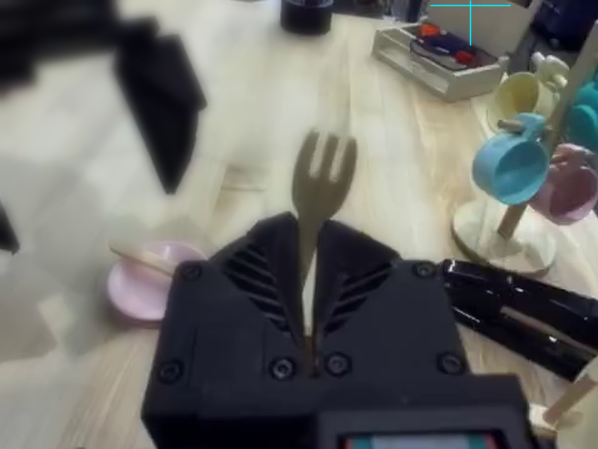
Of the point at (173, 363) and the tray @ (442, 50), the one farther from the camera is the tray @ (442, 50).
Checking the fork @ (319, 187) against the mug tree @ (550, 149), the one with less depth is the fork.
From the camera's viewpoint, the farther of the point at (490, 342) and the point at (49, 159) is the point at (49, 159).
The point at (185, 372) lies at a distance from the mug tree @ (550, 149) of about 35.9 centimetres.
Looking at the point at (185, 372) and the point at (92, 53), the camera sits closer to the point at (185, 372).
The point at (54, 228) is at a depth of 40.4 centimetres.
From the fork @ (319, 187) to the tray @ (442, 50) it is 58.4 centimetres.
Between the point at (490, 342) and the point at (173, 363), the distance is 31.0 centimetres.
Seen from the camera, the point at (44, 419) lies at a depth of 28.6 centimetres.
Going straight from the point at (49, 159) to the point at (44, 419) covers 28.7 centimetres.
